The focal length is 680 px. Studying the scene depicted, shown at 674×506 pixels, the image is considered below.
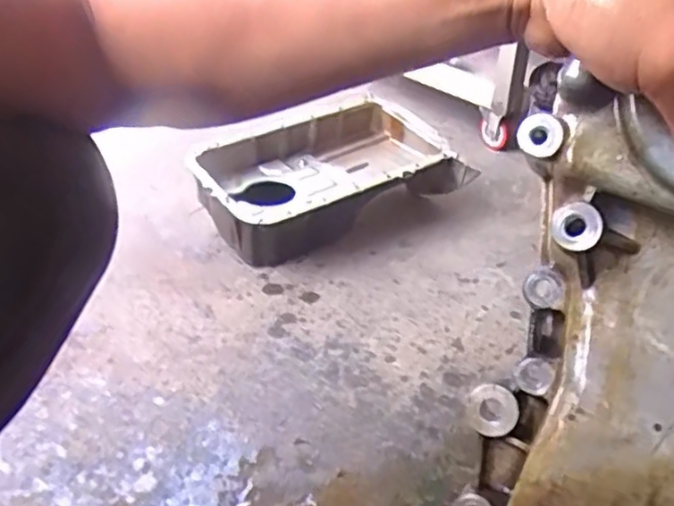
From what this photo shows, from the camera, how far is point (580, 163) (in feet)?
0.925

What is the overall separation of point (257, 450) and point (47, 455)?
0.223 m

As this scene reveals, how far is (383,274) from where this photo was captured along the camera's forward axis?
1054 millimetres

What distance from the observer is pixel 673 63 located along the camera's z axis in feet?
0.740

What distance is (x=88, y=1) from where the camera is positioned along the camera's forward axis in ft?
1.115

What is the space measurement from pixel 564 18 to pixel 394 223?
94.8 centimetres

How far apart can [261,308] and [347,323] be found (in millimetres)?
126

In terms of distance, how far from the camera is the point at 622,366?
290mm

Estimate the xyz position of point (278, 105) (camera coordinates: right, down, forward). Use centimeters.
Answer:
(-3.0, -7.6, 34.9)

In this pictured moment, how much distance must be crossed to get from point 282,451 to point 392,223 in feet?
1.798

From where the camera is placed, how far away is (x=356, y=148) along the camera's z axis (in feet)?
4.136

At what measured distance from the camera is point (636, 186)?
275mm

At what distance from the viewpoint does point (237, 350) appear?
2.879 ft

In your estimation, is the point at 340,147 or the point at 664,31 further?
the point at 340,147

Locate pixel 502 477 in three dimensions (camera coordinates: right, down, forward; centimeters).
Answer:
(8.0, 10.8, 33.0)

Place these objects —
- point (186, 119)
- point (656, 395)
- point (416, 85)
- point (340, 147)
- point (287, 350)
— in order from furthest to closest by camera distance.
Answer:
point (416, 85)
point (340, 147)
point (287, 350)
point (186, 119)
point (656, 395)

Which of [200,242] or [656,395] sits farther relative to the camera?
[200,242]

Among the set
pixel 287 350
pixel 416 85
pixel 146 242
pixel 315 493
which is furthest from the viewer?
pixel 416 85

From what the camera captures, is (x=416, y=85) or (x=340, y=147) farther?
(x=416, y=85)

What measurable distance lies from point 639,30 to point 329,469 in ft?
1.910

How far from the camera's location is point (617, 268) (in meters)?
0.291

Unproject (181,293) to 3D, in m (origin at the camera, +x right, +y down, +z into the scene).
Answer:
(-0.225, 0.059, 0.992)

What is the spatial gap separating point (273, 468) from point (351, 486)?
0.085m
